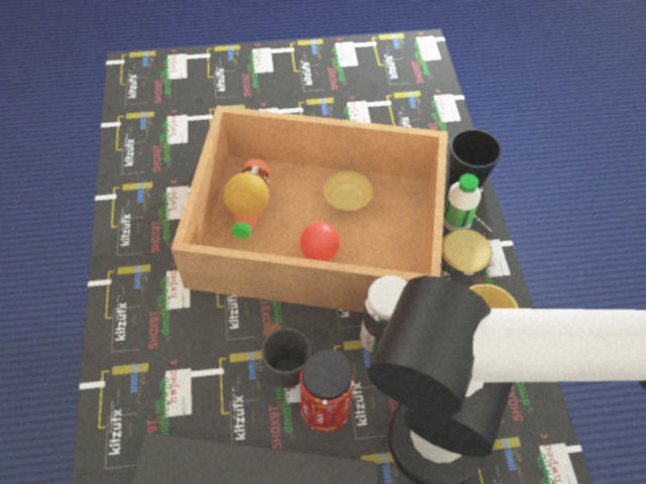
how far away is the bowl at (347, 191) from the camera in this shot
[centimeters] Roughly is fine. Write numbers in words. -> One hundred nineteen centimetres
What depth does the camera see pixel (292, 242) at in centimeters? Roughly is fine. Write numbers in words. -> One hundred thirteen centimetres
How far are the cup at (286, 356) and the ball at (319, 242) from each other in centimeters? Roughly is fine. Write numbers in words. -> Nineteen centimetres
how far away is the ball at (319, 242) from the camera in this shot
[centimeters] Roughly is fine. Write numbers in words. -> One hundred six centimetres
Report the depth difference of pixel (557, 31) with respect to pixel (200, 219). [centimeters] Roughly is fine. Write numbers in words. -> One hundred thirty-six centimetres
Between pixel (557, 31) and the bowl at (347, 191), what's the distance in centimeters? Roughly is fine. Write numbers in words. -> One hundred sixty-four centimetres
From where this photo was taken, how far away is the cup at (286, 356) in centimeters? Roughly is fine. Write numbers in words. -> One hundred one centimetres
